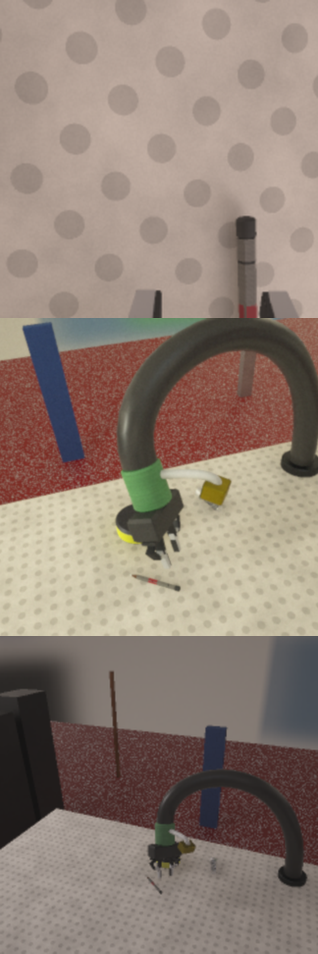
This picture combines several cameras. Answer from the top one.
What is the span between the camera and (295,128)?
0.584 feet

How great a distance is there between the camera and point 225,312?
6.94 inches

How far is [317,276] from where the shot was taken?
0.597 feet

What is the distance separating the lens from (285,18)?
17.6 cm

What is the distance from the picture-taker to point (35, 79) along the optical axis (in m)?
0.16

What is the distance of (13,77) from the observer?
162 millimetres

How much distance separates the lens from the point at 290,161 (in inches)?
7.02
